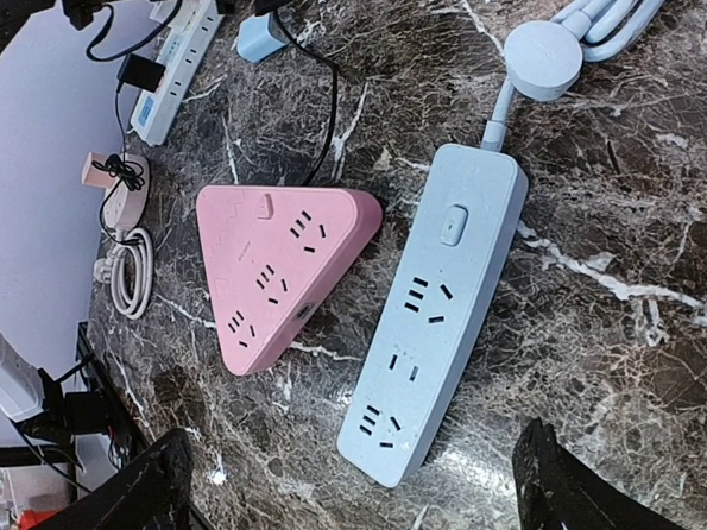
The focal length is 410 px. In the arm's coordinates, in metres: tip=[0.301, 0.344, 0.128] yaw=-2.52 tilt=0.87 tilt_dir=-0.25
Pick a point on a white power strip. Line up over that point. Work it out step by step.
White power strip: at (472, 202)
Where the gripper would land: (496, 385)
Gap right in the image: about 0.001 m
Gap up in the image: about 0.085 m
Image right, in the arm's axes = (cos(yaw), sin(yaw)) = (cos(-2.52), sin(-2.52)) = (-0.813, -0.582)
Image up, in the arm's axes = (-sin(yaw), cos(yaw)) = (0.582, -0.813)
Move = gap right * image right + gap up * image up = 0.001 * (-0.813, -0.582) + 0.085 * (0.582, -0.813) = (0.049, -0.070) m
Goal = tip + move = (0.301, 0.344) + (0.049, -0.070) = (0.350, 0.274) m
Length of the move = sqrt(0.049^2 + (-0.070)^2) = 0.085 m
Lined up to begin with (within 0.02 m)? 0.085 >= 0.02, so no
